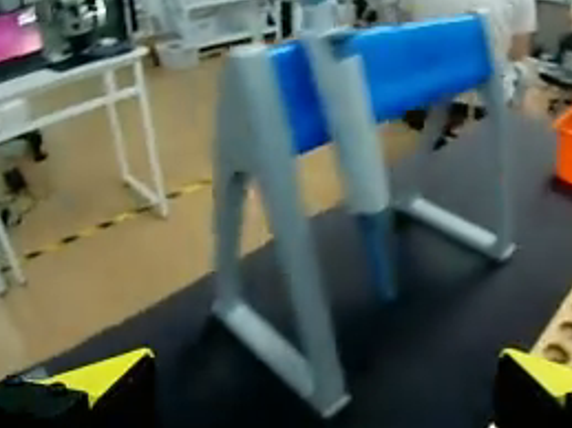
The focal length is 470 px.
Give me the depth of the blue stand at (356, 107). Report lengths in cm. 27.4
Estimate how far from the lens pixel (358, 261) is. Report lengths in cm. 52.3
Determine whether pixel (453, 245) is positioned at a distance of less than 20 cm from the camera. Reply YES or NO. NO.
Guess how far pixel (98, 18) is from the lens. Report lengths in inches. 62.9
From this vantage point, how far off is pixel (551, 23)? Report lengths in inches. 135.7
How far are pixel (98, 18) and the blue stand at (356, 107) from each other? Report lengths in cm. 167.9
